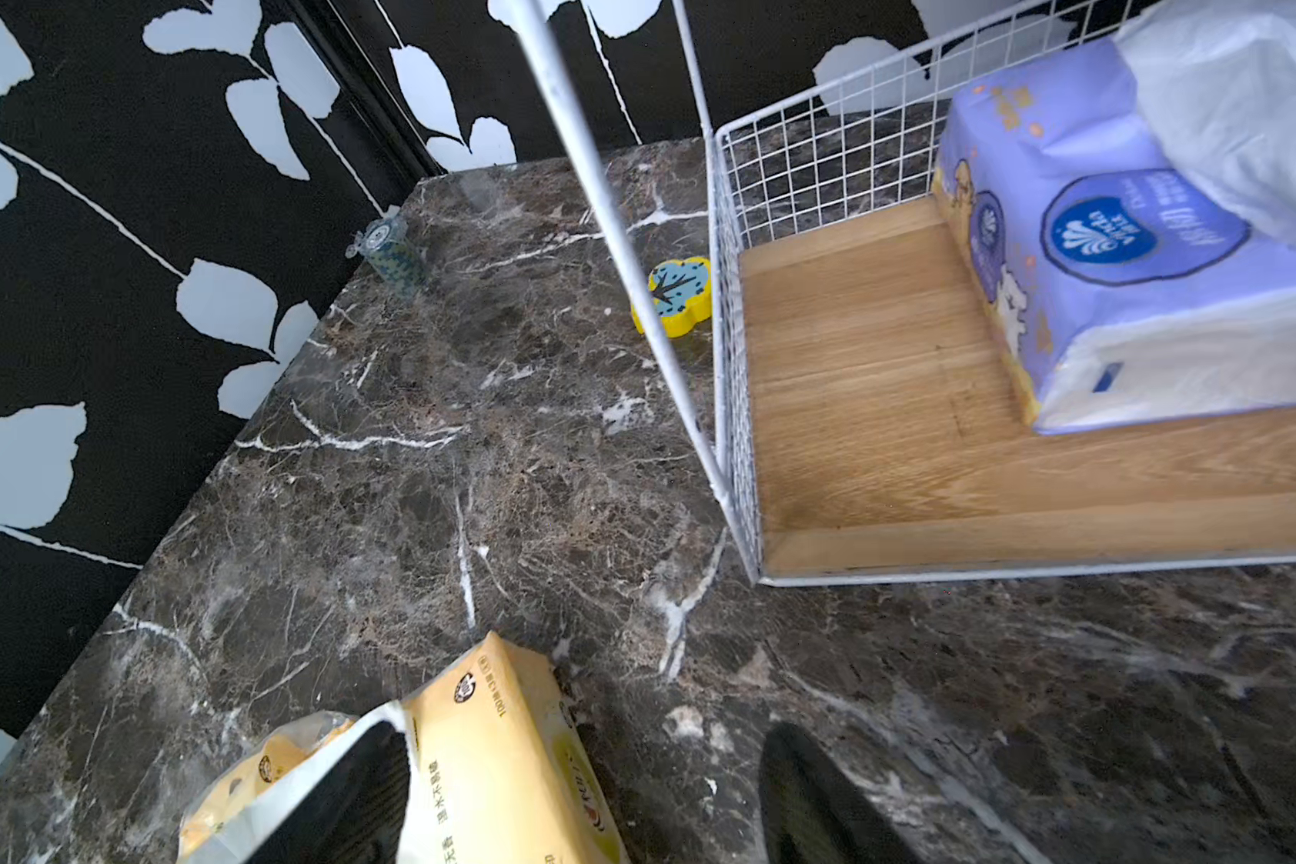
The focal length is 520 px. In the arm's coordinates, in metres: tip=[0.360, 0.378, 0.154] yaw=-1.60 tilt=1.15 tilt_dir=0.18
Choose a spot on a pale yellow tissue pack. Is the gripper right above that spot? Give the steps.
Pale yellow tissue pack: at (509, 823)
Going straight down, the gripper lands at: (735, 802)
Offset right in the picture ≈ -0.066 m
Offset up in the picture ≈ -0.007 m
Picture right, in the arm's axes = (cos(yaw), sin(yaw)) = (cos(-1.60), sin(-1.60)) = (-0.029, -1.000)
Picture up, in the arm's axes = (-sin(yaw), cos(yaw)) = (1.000, -0.029)
Move = offset right * picture right + offset up * picture up = -0.066 * (-0.029, -1.000) + (-0.007) * (1.000, -0.029) = (-0.005, 0.066) m
Target = tip + move = (0.360, 0.378) + (-0.005, 0.066) = (0.355, 0.444) m
Distance to move = sqrt((-0.005)^2 + 0.066^2) = 0.066 m
Lined up (within 0.02 m)? 0.066 >= 0.02, so no
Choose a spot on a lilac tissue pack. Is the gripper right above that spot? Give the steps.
Lilac tissue pack: at (1155, 313)
Going straight down, the gripper lands at: (735, 802)
Offset right in the picture ≈ 0.151 m
Offset up in the picture ≈ 0.100 m
Picture right, in the arm's axes = (cos(yaw), sin(yaw)) = (cos(-1.60), sin(-1.60)) = (-0.029, -1.000)
Picture up, in the arm's axes = (-sin(yaw), cos(yaw)) = (1.000, -0.029)
Move = offset right * picture right + offset up * picture up = 0.151 * (-0.029, -1.000) + 0.100 * (1.000, -0.029) = (0.096, -0.154) m
Target = tip + move = (0.360, 0.378) + (0.096, -0.154) = (0.456, 0.224) m
Distance to move = sqrt(0.096^2 + (-0.154)^2) = 0.181 m
Lined up (within 0.02 m)? 0.181 >= 0.02, so no
